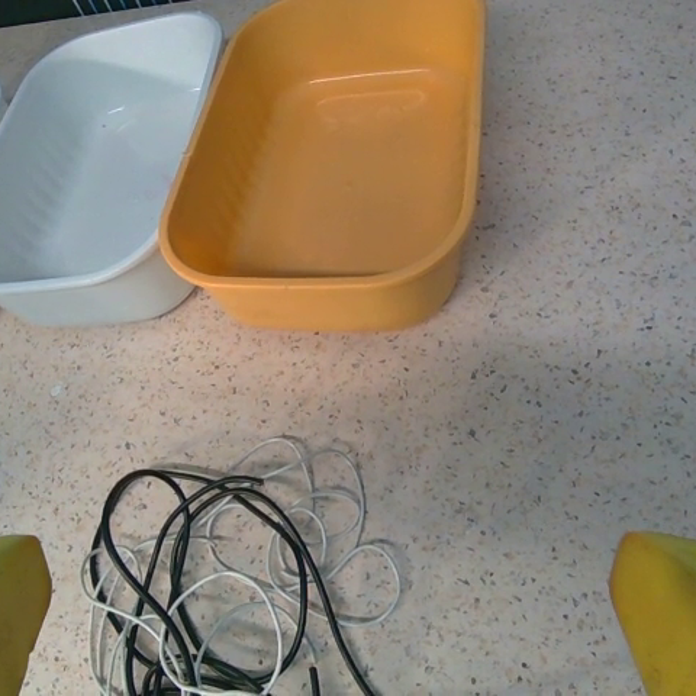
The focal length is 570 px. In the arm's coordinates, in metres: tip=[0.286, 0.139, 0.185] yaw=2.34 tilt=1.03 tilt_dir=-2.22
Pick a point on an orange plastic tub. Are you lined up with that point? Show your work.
Orange plastic tub: at (322, 202)
Where the gripper would land, going straight down: (429, 648)
Gap right in the picture ≈ -0.040 m
Gap up in the picture ≈ 0.259 m
Picture right, in the arm's axes = (cos(yaw), sin(yaw)) = (cos(2.34), sin(2.34)) = (-0.696, 0.718)
Picture up, in the arm's axes = (-sin(yaw), cos(yaw)) = (-0.718, -0.696)
Move = gap right × picture right + gap up × picture up = -0.040 × (-0.696, 0.718) + 0.259 × (-0.718, -0.696) = (-0.158, -0.209) m
Goal = tip + move = (0.286, 0.139) + (-0.158, -0.209) = (0.128, -0.070) m
Length of the move = √((-0.158)² + (-0.209)²) = 0.262 m
Lined up (within 0.02 m)? 0.262 ≥ 0.02, so no
